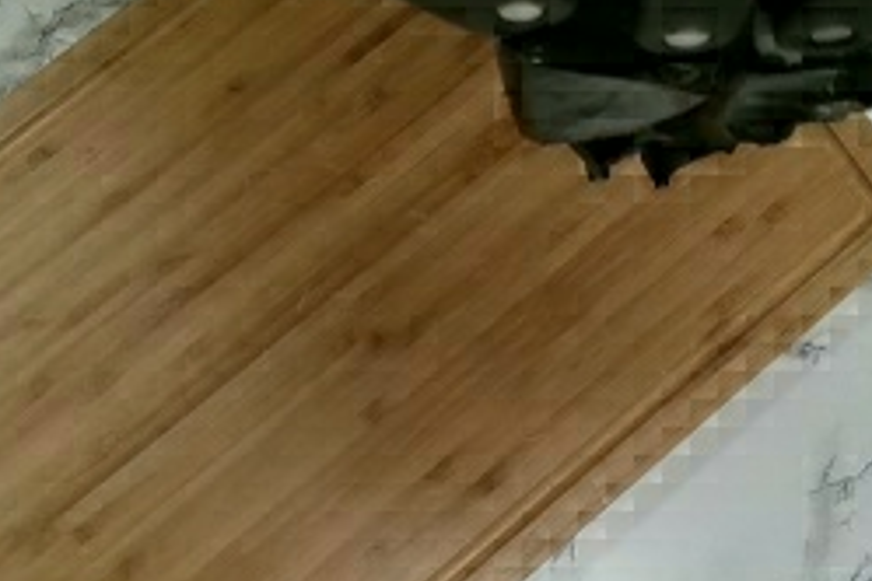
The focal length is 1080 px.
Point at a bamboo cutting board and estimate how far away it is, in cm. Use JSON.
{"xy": [295, 386], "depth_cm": 43.4}
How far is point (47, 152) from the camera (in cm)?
46.1
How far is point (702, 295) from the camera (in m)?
0.435
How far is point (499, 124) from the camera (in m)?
0.454
